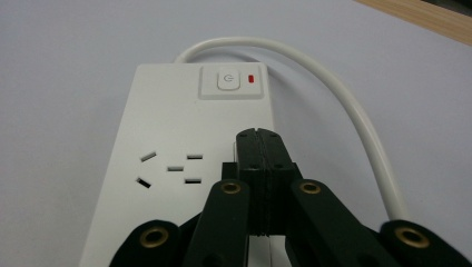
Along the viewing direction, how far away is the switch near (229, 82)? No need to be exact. Looks like 6 inches.
